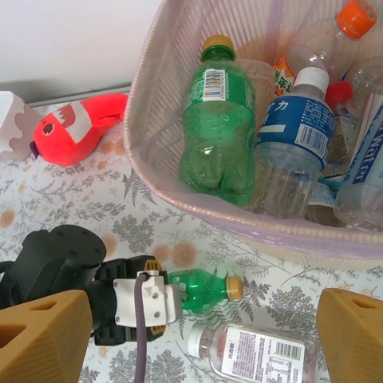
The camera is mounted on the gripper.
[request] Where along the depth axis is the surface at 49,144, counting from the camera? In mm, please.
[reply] ~560 mm
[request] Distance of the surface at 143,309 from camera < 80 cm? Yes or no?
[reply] yes
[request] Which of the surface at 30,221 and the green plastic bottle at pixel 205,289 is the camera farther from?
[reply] the surface at 30,221
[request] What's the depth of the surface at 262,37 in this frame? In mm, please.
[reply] ~325 mm
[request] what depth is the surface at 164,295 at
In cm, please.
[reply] ~34.4 cm
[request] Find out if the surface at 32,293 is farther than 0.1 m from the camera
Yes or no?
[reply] yes
